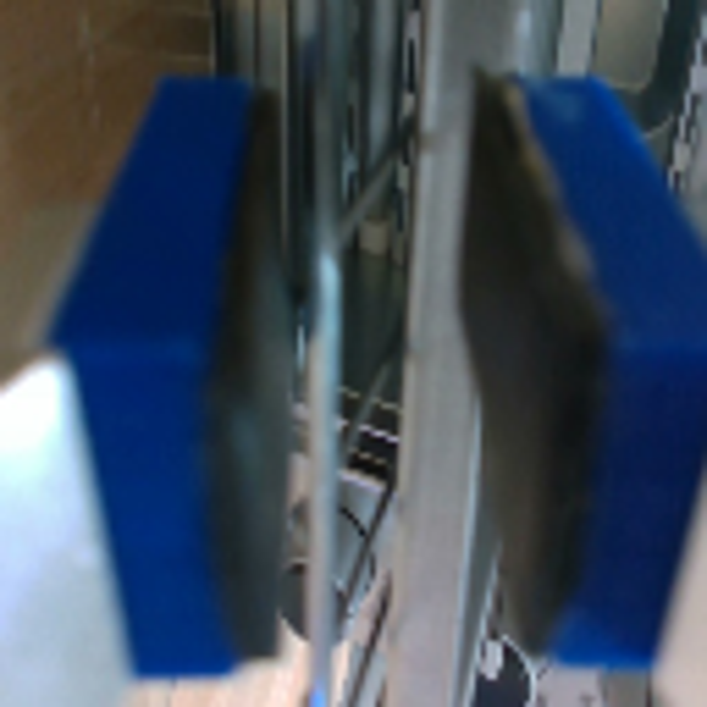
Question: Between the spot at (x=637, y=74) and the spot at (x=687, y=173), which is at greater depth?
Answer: the spot at (x=637, y=74)

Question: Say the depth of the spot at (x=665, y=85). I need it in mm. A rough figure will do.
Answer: 393 millimeters

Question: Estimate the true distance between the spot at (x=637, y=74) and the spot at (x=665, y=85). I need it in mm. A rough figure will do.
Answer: 16 millimeters

